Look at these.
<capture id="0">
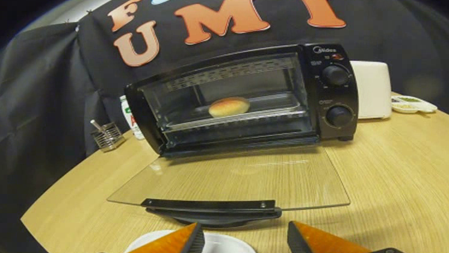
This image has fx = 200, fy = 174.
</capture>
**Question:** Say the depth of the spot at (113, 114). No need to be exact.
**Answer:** 124 cm from the camera.

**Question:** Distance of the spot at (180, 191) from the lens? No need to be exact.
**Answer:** The camera is 28 cm from the spot at (180, 191).

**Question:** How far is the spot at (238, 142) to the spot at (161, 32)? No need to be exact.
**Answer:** About 91 cm apart.

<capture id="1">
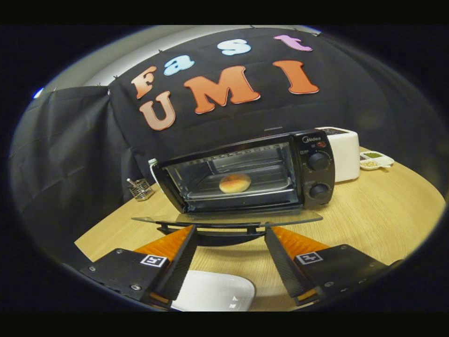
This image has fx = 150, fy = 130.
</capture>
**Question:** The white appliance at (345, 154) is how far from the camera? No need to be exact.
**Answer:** I'd estimate 30 cm.

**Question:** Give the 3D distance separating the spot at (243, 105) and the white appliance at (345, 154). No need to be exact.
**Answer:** They're about 68 cm apart.

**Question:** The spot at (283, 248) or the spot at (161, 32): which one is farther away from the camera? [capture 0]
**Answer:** My answer is the spot at (161, 32).

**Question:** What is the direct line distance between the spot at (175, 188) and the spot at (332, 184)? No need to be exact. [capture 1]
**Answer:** Looks like 34 cm.

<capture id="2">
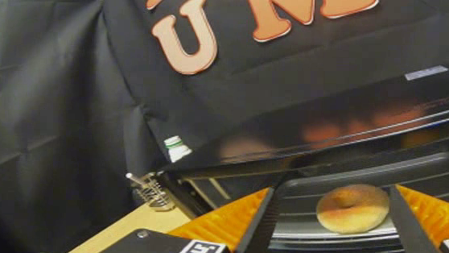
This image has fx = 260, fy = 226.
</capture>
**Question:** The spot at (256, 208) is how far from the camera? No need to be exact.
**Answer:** Close to 13 cm.

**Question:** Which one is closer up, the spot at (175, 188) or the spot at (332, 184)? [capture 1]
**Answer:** The spot at (332, 184).

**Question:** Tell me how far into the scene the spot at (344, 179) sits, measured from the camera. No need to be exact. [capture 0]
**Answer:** That's 20 cm.

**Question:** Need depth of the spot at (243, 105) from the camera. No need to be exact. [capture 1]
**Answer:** I'd say 83 cm.

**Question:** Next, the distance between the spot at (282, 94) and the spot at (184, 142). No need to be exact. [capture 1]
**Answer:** Just about 74 cm.

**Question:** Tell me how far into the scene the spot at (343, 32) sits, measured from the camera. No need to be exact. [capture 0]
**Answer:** Approximately 70 cm.

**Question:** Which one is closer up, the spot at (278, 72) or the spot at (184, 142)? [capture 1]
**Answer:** That's the spot at (278, 72).

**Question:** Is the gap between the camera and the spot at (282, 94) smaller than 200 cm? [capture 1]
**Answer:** yes

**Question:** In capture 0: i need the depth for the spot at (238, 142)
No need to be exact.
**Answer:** Its depth is about 33 cm.

